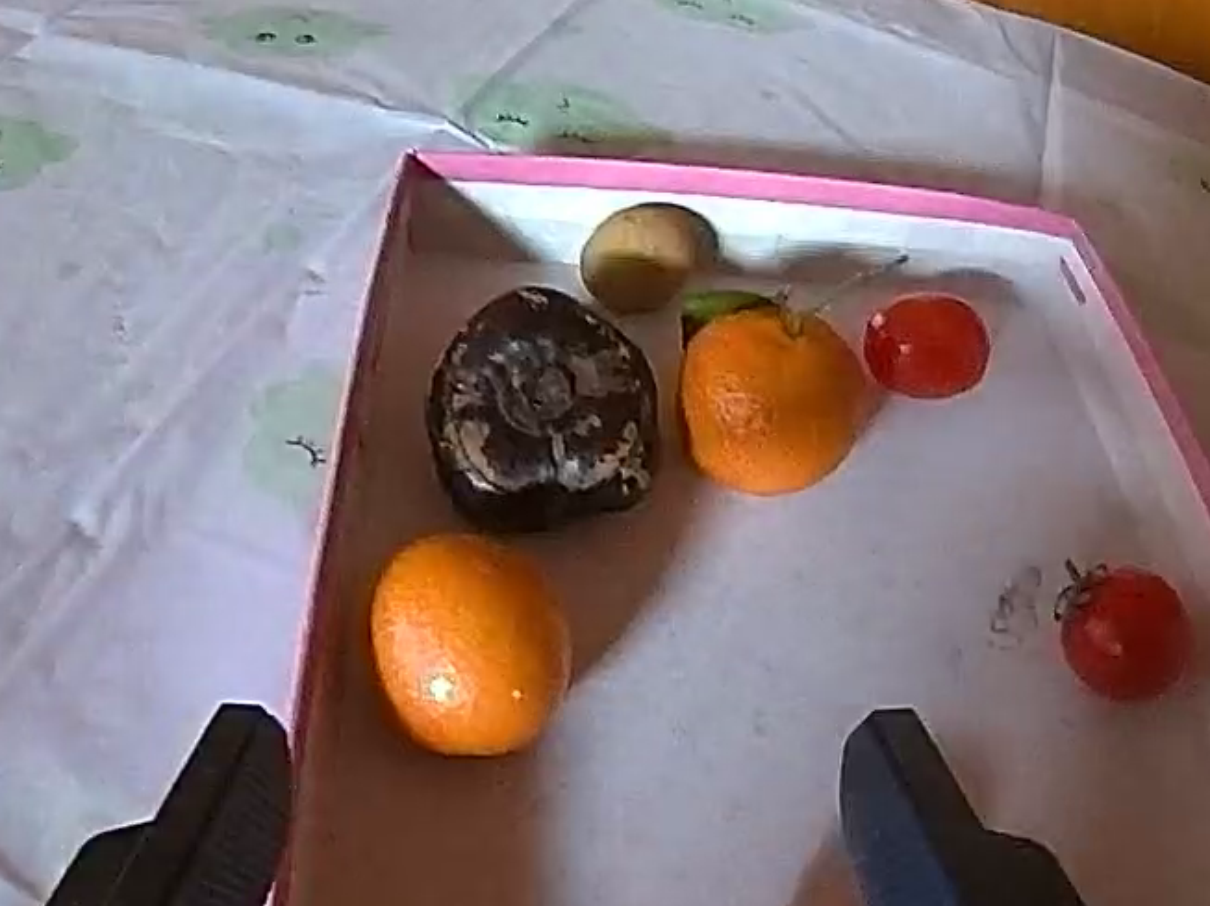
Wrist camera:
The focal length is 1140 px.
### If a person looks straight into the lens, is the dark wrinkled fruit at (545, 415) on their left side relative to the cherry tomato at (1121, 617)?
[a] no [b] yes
a

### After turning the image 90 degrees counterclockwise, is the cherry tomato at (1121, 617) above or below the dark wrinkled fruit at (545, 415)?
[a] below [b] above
b

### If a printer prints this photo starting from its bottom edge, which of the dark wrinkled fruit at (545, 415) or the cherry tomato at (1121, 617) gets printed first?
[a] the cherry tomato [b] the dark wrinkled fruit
a

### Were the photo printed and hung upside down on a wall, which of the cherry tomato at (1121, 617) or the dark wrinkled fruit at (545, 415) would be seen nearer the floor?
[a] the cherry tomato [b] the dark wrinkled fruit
b

